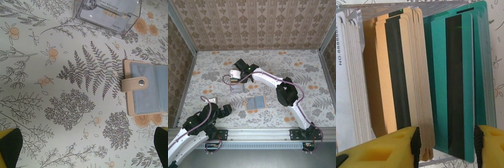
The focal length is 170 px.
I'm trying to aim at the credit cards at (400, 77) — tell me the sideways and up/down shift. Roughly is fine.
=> Left by 3 cm, then up by 2 cm.
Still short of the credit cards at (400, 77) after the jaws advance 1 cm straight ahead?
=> Yes.
